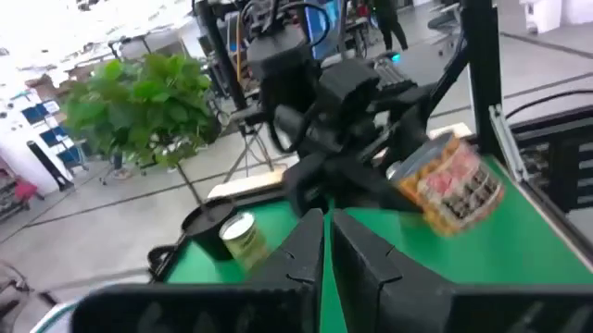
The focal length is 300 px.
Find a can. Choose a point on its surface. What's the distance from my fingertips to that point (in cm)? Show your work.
Where the fingertips would meet: at (327, 221), depth ≈ 11.0 cm
Can: at (242, 236), depth ≈ 53.2 cm
Forward = object depth − fingertip depth = 53.2 − 11.0 = 42.2 cm
Right of the fingertips ≈ -11.1 cm
Down from the fingertips ≈ 10.0 cm
Distance = √(forward² + right² + down²) = √(42.2² + (-11.1)² + 10.0²) = 44.8 cm
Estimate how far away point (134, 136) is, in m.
0.45
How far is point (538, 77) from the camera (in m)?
2.97
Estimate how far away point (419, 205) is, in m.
0.24
